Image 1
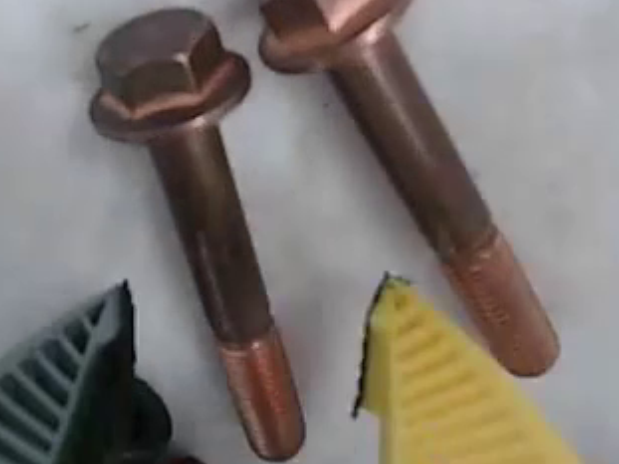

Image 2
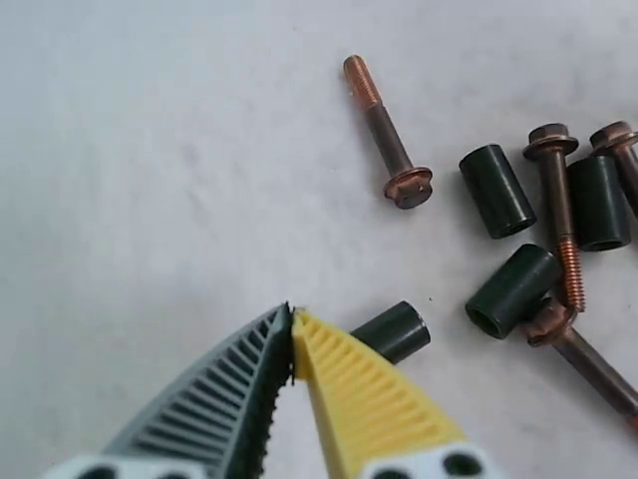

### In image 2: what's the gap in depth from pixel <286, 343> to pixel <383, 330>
~36 millimetres

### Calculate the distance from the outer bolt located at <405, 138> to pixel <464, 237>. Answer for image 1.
~18 millimetres

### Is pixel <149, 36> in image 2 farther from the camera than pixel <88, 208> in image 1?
Yes

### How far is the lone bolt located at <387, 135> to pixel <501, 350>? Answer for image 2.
~93 millimetres

